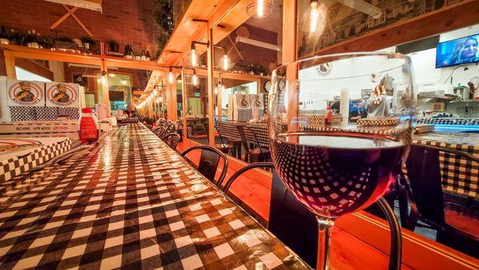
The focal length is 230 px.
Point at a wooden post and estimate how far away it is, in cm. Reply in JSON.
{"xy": [211, 87], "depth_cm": 442.5}
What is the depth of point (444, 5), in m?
3.289
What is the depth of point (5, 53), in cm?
511.7
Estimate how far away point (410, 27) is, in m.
3.879
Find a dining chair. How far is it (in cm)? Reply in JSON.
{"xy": [208, 162], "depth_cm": 186.5}
